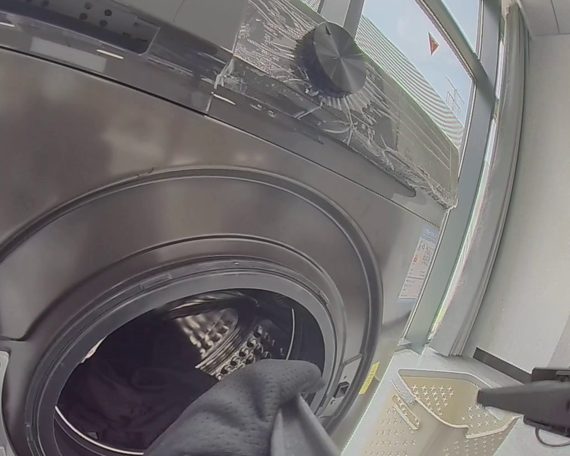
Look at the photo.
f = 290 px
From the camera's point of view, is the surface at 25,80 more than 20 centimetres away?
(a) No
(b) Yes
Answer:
(a) No
